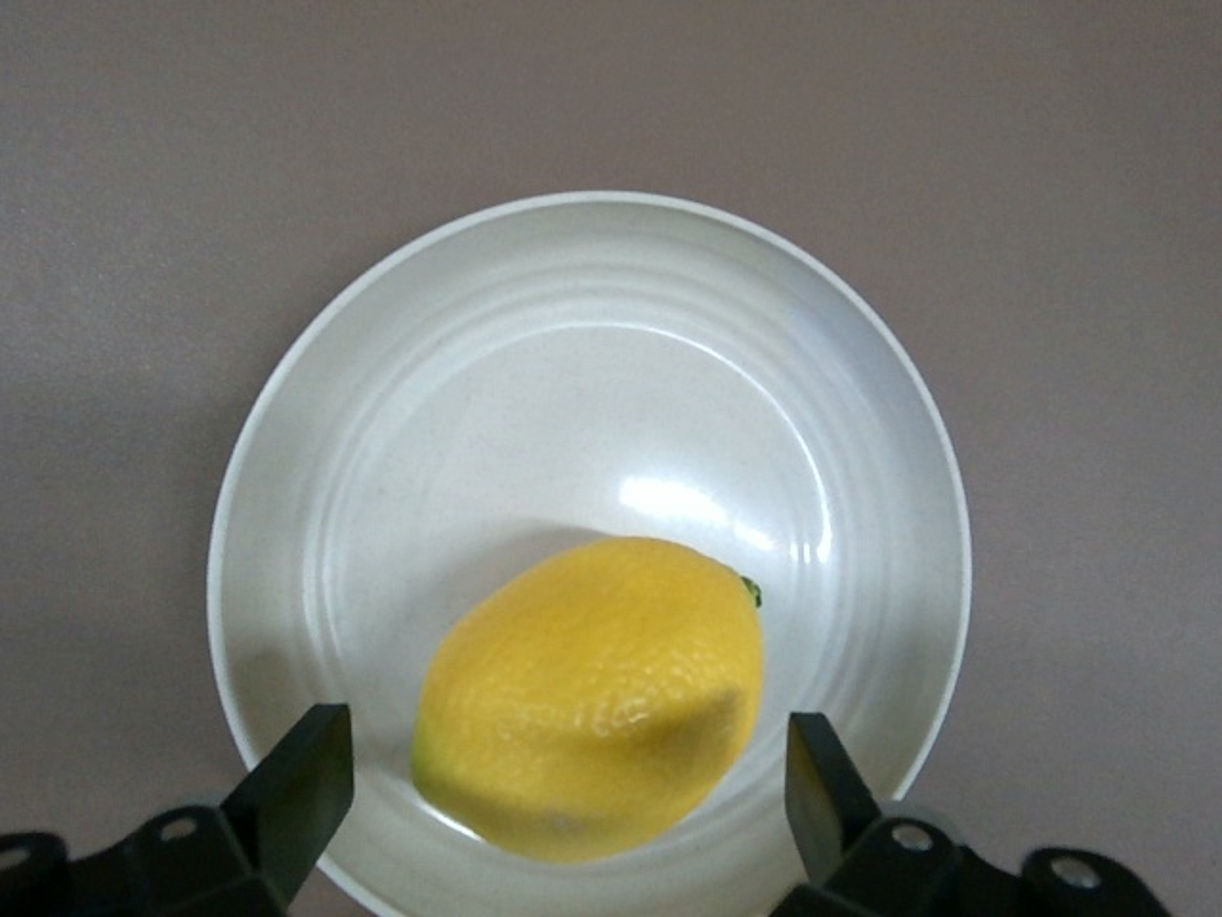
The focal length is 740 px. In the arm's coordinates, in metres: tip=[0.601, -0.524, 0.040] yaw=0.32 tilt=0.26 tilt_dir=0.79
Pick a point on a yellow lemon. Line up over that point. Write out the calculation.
Yellow lemon: pixel (592, 698)
Going straight down, the gripper lands at: (570, 746)
Error right in the picture ≈ 0.001 m
Error up in the picture ≈ 0.016 m
Picture right, in the arm's axes = (cos(yaw), sin(yaw)) = (cos(0.32), sin(0.32)) = (0.949, 0.315)
Picture up, in the arm's axes = (-sin(yaw), cos(yaw)) = (-0.315, 0.949)
Move = error right × picture right + error up × picture up = 0.001 × (0.949, 0.315) + 0.016 × (-0.315, 0.949) = (-0.004, 0.015) m
Target = tip + move = (0.601, -0.524) + (-0.004, 0.015) = (0.597, -0.509) m
Length of the move = √((-0.004)² + 0.015²) = 0.016 m
Lined up to begin with (within 0.02 m)? 0.016 < 0.02, so yes
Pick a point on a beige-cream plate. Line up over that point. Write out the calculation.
Beige-cream plate: pixel (573, 344)
Going straight down, the gripper lands at: (570, 746)
Error right in the picture ≈ 0.009 m
Error up in the picture ≈ 0.097 m
Picture right, in the arm's axes = (cos(yaw), sin(yaw)) = (cos(0.32), sin(0.32)) = (0.949, 0.315)
Picture up, in the arm's axes = (-sin(yaw), cos(yaw)) = (-0.315, 0.949)
Move = error right × picture right + error up × picture up = 0.009 × (0.949, 0.315) + 0.097 × (-0.315, 0.949) = (-0.022, 0.095) m
Target = tip + move = (0.601, -0.524) + (-0.022, 0.095) = (0.579, -0.429) m
Length of the move = √((-0.022)² + 0.095²) = 0.098 m
Lined up to begin with (within 0.02 m)? 0.098 ≥ 0.02, so no
